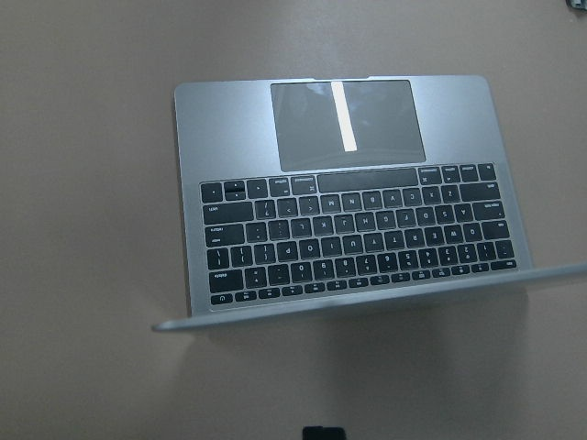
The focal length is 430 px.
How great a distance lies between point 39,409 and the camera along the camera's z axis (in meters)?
0.308

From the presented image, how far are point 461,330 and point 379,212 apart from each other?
12.7 cm

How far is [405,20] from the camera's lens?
1.440 ft

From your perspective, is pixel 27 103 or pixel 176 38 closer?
pixel 27 103

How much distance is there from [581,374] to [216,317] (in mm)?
377

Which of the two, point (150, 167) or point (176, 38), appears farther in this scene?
point (176, 38)

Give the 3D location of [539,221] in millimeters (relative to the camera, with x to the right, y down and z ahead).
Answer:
(237, -1, 412)

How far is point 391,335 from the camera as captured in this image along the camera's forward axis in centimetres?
36.3

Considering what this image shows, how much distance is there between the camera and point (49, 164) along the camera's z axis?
347 mm

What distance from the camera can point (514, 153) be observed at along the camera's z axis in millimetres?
424

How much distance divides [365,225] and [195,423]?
209 millimetres

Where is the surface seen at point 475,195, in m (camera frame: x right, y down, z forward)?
(0.169, -0.025, 0.396)

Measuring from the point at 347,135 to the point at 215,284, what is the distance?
6.96 inches

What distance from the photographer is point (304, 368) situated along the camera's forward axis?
0.345 m

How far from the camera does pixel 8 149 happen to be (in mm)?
345

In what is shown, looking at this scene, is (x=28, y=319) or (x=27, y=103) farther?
(x=27, y=103)

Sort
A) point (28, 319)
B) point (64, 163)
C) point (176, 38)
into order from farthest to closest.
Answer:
1. point (176, 38)
2. point (64, 163)
3. point (28, 319)

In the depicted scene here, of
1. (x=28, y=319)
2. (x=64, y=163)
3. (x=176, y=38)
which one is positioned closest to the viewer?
(x=28, y=319)

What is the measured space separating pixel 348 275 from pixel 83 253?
213 millimetres

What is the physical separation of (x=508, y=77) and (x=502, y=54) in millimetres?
27

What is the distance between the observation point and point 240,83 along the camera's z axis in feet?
1.260

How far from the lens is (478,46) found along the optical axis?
1.467 feet

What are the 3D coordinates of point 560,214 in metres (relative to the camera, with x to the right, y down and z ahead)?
(0.262, -0.007, 0.417)
